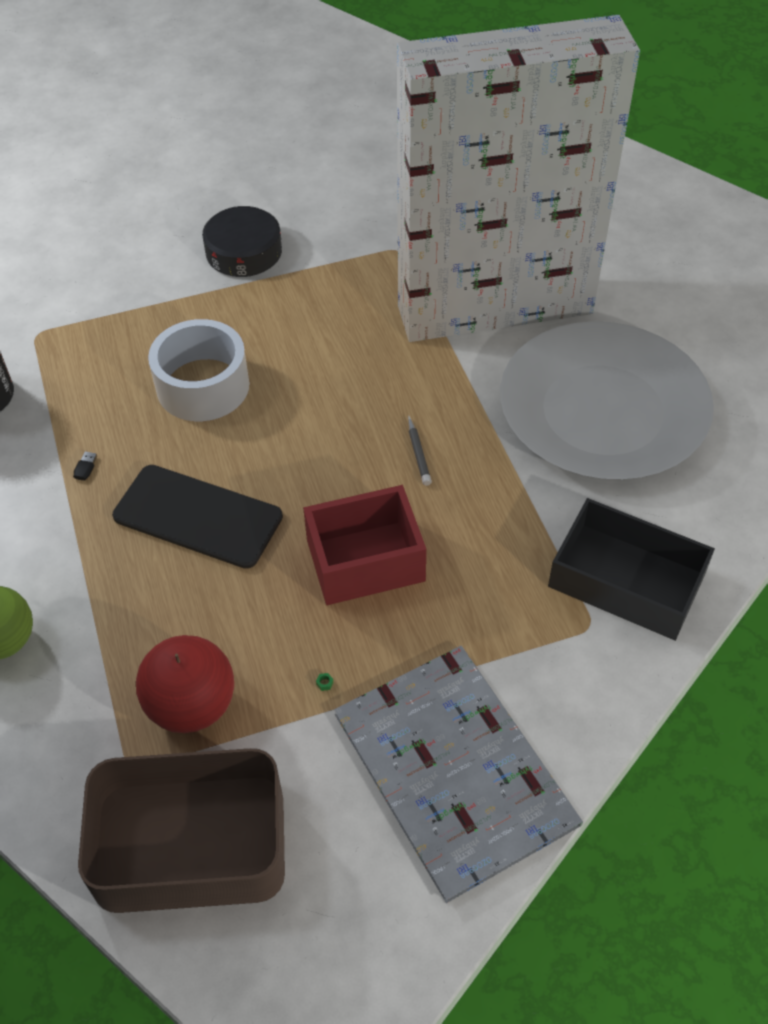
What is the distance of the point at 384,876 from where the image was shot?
2.896 ft

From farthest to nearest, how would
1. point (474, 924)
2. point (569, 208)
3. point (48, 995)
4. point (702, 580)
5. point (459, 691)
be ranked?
point (48, 995) > point (569, 208) > point (702, 580) > point (459, 691) > point (474, 924)

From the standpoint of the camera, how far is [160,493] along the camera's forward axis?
3.582 feet

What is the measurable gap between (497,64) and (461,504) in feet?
1.26

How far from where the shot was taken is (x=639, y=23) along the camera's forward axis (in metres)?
2.96

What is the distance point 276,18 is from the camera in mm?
1585

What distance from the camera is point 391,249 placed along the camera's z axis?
51.31 inches

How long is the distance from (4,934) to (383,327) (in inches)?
40.11

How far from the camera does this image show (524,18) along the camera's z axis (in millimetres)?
2976

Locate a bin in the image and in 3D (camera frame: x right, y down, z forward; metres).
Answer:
(183, 830), at (-0.155, 0.246, 0.903)

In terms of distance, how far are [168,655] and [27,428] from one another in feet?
1.17

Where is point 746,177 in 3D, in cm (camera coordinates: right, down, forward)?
(80.1, -73.9, 258.6)

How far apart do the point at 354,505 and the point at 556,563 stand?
184 mm

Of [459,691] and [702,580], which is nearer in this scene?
[459,691]

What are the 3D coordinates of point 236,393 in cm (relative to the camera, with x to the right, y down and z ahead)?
(-14.5, -11.6, 115.1)

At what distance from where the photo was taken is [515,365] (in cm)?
116.7

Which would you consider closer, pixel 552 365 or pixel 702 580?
pixel 702 580

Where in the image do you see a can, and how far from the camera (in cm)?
(242, 241), 126.2 cm

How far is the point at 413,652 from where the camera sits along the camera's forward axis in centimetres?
99.7
